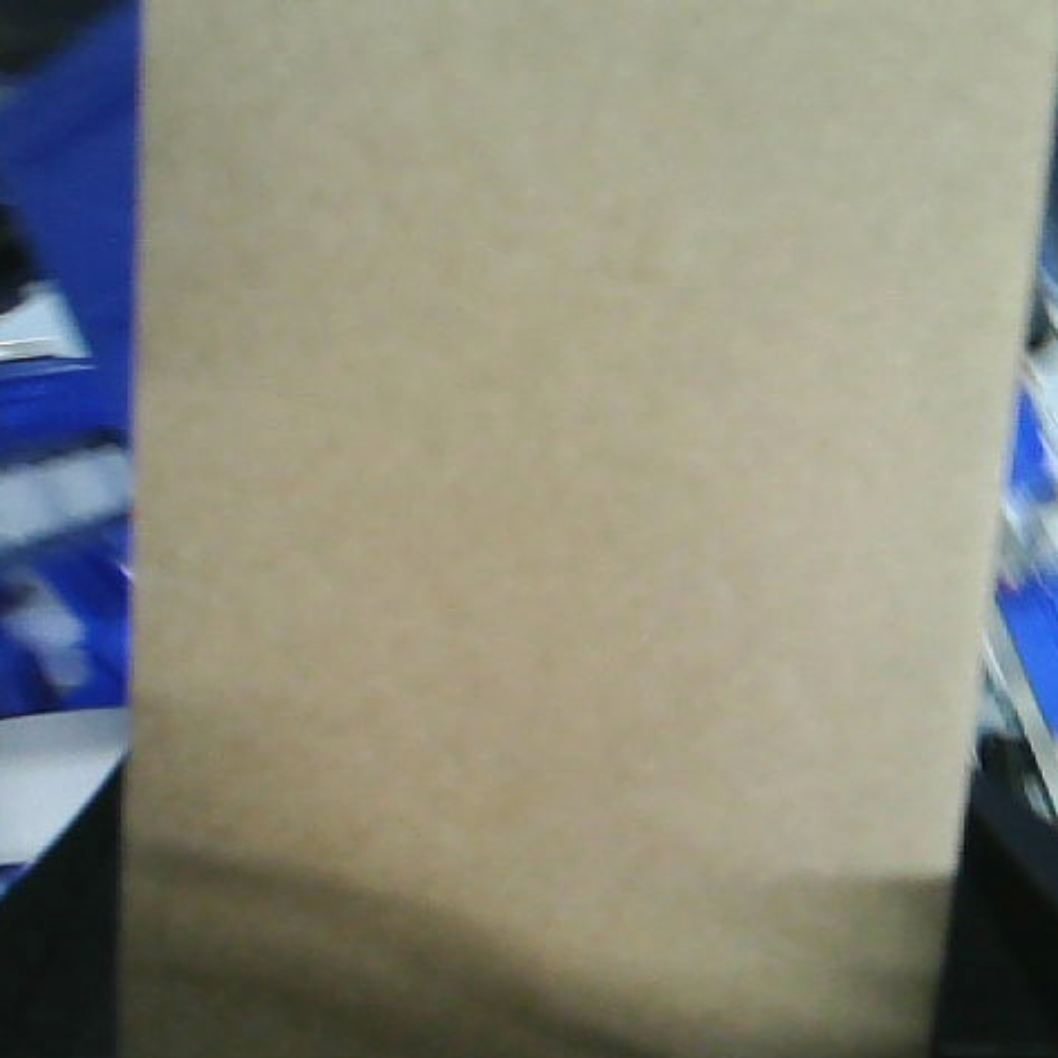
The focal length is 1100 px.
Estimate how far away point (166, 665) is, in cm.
9.1
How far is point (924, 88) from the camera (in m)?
0.079
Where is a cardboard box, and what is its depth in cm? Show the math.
Position in the image: (578, 517)
Edge pixels: (138, 525), (994, 546)
Size in pixels = √((994 − 138)² + (546 − 525)²) = 856 px
Real size ≈ 6.6 cm
Depth = focal length × real size / size in pixels = 1100 × 6.6 / 856 = 8.5 cm
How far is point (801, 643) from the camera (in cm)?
8.3
